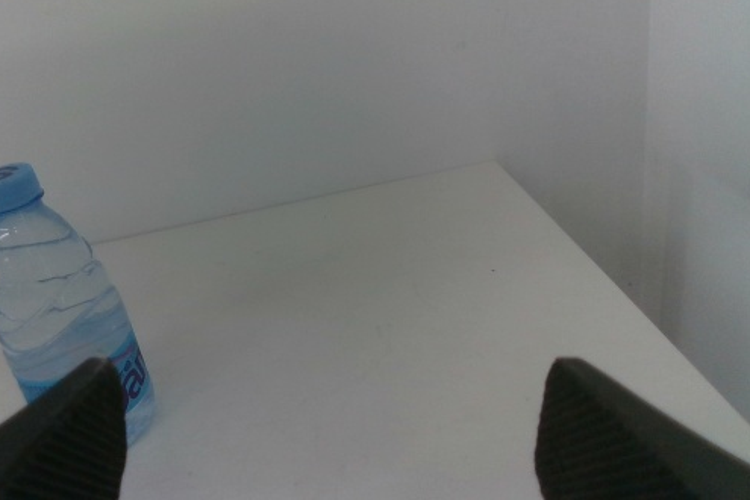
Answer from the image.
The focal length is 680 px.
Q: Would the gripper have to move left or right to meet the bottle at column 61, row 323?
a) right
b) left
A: b)
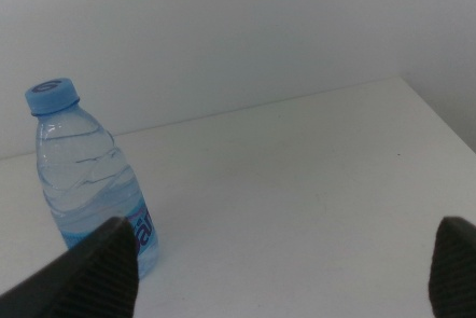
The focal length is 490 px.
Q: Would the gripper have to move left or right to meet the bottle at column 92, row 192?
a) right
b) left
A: b)
